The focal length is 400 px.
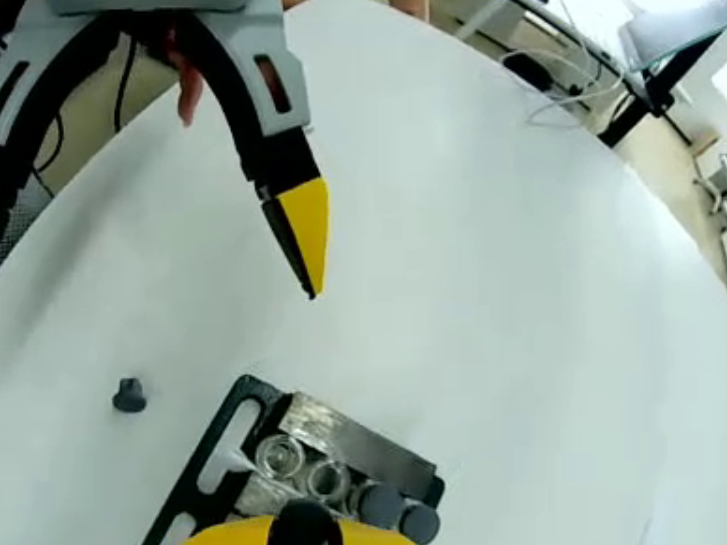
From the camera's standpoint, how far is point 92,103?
3.610 feet

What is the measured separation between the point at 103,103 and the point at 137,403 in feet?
4.614

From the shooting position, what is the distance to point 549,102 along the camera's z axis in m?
0.483

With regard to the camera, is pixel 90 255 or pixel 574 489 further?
pixel 574 489

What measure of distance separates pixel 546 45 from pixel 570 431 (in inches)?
110.01

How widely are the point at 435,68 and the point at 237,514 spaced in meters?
0.460

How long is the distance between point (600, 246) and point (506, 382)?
0.217 m

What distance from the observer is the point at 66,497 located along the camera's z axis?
0.144 meters

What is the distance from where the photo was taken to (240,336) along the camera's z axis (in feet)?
0.713

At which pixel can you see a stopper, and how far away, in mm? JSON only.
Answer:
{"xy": [306, 515], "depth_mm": 109}

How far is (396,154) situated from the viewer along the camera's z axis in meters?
0.322

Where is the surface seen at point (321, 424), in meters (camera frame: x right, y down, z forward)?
(-0.018, 0.068, 0.168)

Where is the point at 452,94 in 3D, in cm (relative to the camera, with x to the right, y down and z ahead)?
(10.2, -19.4, 39.6)

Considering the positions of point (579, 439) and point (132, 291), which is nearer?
point (132, 291)

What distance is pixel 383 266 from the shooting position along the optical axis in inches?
10.54

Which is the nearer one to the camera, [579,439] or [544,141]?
[579,439]

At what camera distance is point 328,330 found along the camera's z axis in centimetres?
23.6

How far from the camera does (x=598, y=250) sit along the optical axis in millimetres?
367
